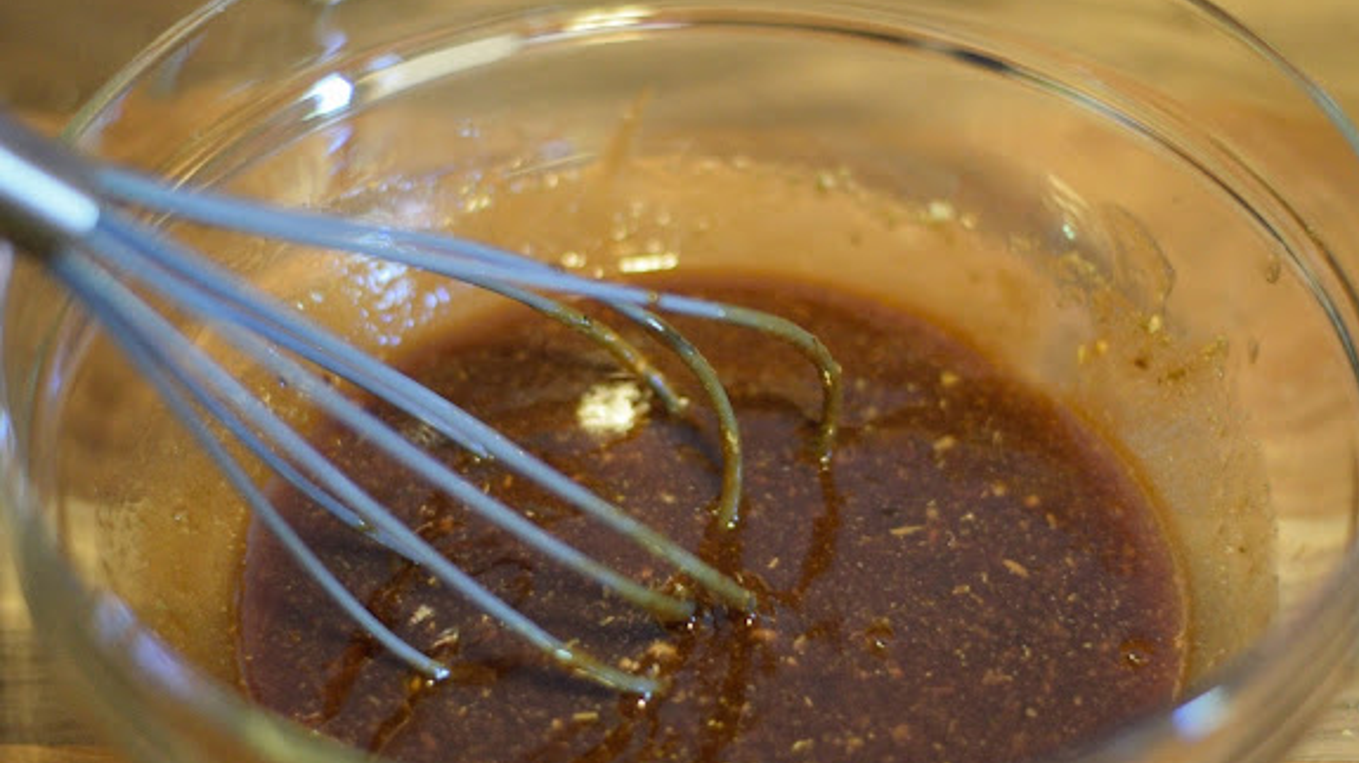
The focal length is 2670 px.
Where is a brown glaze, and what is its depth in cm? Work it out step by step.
Position in the image: (842, 563)
Opposite edges: (239, 612), (1168, 556)
Span in pixels = sqrt((1168 - 239)^2 + (612 - 556)^2) = 931 px
Real span: about 13.4 cm
Depth = focal length * real span / span in pixels = 2670 * 13.4 / 931 = 38.4 cm
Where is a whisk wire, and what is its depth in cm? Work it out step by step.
Position in the image: (424, 409)
Opposite edges: (107, 230), (745, 603)
Span in pixels = sqrt((745 - 107)^2 + (603 - 230)^2) = 739 px
Real span: about 9.7 cm
Depth = focal length * real span / span in pixels = 2670 * 9.7 / 739 = 35.0 cm
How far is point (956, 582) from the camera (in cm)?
38.7
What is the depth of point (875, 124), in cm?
46.0
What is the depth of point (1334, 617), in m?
0.33
